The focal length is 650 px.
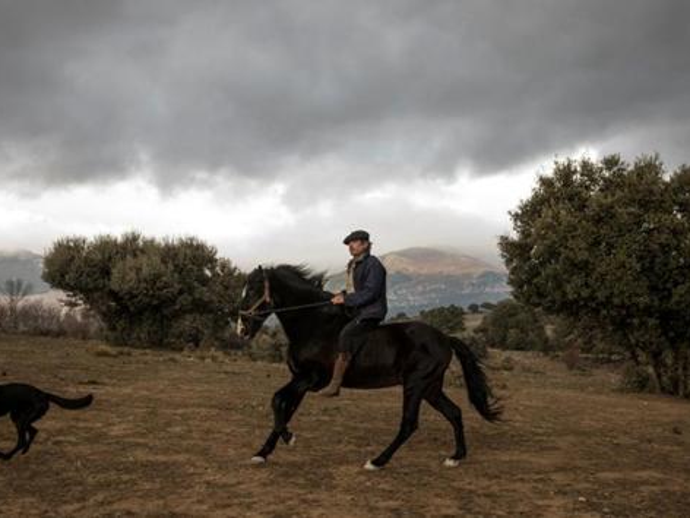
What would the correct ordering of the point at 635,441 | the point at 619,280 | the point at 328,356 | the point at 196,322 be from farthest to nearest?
the point at 196,322, the point at 619,280, the point at 635,441, the point at 328,356

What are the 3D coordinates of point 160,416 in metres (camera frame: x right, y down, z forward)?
(-3.93, 3.35, 13.88)

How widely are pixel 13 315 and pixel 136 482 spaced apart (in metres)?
73.7

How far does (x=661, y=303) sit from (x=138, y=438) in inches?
718

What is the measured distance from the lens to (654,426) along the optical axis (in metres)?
15.0

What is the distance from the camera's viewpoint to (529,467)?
9869 millimetres

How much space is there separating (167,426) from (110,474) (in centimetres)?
376

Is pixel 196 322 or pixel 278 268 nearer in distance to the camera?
pixel 278 268

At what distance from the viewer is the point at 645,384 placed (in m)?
25.7

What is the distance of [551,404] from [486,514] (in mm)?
12593

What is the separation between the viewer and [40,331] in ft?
168

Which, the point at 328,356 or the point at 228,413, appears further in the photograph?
the point at 228,413

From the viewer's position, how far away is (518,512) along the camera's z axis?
292 inches

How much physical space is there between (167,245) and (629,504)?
4104cm

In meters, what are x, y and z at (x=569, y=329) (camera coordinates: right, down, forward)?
(9.20, 2.91, 26.31)

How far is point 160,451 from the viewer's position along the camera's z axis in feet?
34.2

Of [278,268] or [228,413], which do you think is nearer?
[278,268]

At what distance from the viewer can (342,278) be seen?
1119 centimetres

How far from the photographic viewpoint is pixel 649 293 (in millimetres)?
21979

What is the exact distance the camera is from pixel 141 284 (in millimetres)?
40800

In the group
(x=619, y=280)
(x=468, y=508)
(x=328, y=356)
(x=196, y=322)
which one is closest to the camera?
(x=468, y=508)

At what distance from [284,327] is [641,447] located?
23.8 ft

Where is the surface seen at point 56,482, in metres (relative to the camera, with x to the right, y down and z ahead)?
(-3.77, 2.91, 8.54)
